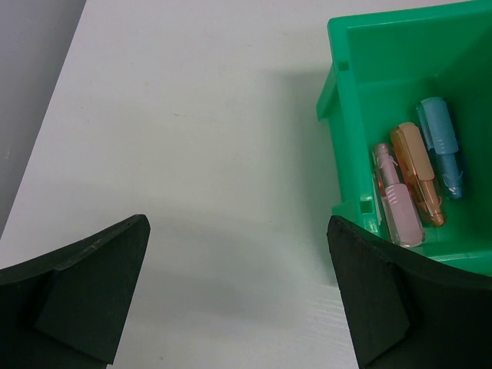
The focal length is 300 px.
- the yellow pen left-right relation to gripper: Right.
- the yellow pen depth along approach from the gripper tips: 88 millimetres.
